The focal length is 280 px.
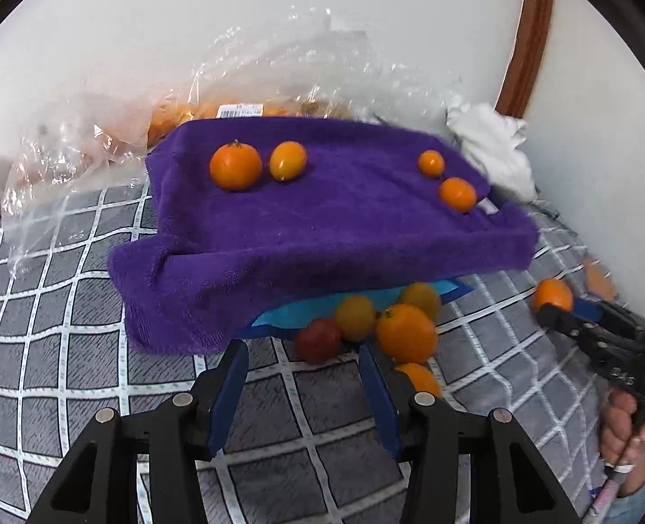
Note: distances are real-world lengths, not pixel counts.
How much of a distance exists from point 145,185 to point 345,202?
0.581ft

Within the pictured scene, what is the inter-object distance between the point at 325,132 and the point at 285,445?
0.975 feet

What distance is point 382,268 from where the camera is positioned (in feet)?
0.523

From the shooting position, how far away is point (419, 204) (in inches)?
9.99

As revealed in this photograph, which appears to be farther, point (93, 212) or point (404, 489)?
point (93, 212)

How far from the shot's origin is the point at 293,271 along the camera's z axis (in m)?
0.137

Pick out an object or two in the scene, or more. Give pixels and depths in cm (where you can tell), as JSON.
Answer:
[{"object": "red fruit", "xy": [318, 340], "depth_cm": 12.8}, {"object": "purple towel", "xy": [331, 234]}]

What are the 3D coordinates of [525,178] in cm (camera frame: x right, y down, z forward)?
(30.0, -12.6, 31.0)

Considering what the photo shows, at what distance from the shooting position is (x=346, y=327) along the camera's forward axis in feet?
0.455

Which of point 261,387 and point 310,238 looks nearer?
point 261,387

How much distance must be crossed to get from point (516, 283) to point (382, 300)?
15.2cm

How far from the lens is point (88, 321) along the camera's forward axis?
4.48 inches

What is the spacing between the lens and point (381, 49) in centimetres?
36.8

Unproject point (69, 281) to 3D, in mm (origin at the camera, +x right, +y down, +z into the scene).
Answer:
(-168, 10, 126)

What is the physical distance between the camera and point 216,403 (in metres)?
0.070

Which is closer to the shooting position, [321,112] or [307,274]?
[307,274]

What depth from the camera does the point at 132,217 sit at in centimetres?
17.2

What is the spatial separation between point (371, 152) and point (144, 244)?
10.86 inches
